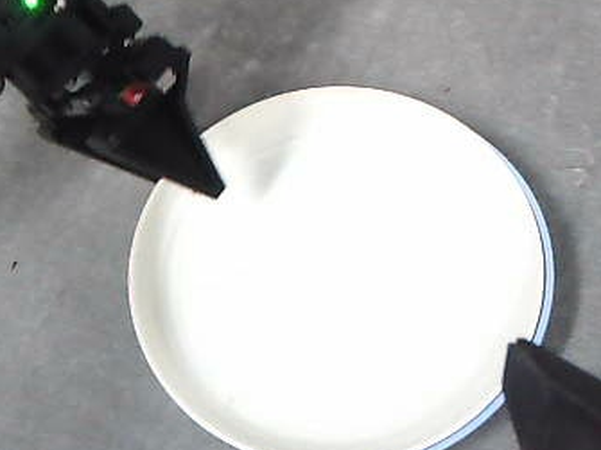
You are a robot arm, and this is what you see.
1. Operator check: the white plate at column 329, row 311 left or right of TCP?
right
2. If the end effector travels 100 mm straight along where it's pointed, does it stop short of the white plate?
yes
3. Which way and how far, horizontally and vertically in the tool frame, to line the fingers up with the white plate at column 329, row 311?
62 mm to the right, then 143 mm down
